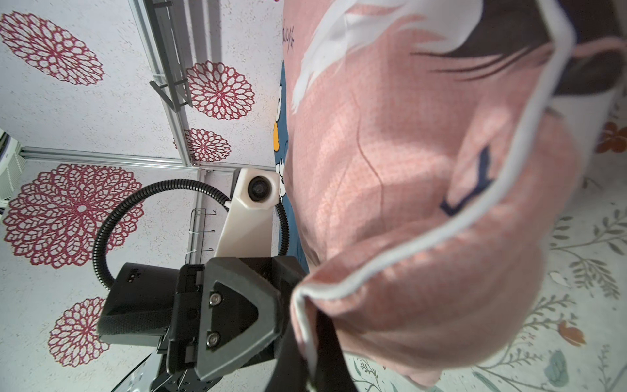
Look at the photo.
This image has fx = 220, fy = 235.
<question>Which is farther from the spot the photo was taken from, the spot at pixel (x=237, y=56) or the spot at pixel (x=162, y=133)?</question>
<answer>the spot at pixel (x=162, y=133)</answer>
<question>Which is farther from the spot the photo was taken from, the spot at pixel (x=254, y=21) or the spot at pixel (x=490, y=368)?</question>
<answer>the spot at pixel (x=254, y=21)</answer>
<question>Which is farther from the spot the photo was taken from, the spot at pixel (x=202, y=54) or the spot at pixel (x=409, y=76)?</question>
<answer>the spot at pixel (x=202, y=54)</answer>
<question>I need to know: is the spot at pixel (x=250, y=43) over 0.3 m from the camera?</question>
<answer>yes</answer>
